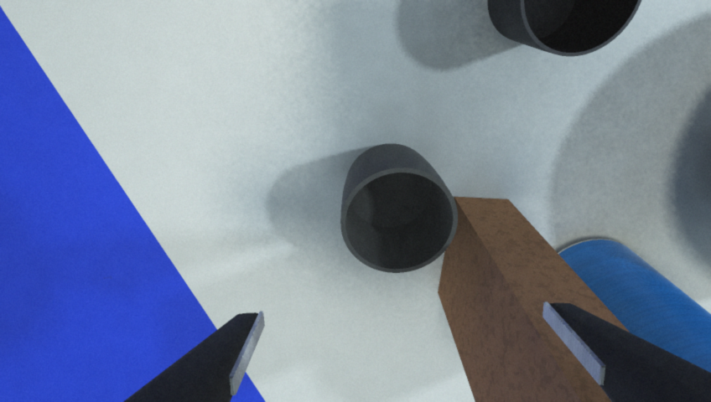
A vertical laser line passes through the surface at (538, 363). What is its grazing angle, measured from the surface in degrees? 0°.
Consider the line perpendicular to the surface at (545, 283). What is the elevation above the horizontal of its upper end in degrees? 0°.
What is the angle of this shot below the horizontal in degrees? 66°.
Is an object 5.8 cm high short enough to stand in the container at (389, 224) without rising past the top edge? No.
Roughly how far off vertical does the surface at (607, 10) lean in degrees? 4°.
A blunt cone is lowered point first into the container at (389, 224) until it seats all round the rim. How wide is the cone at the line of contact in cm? 4.0 cm.
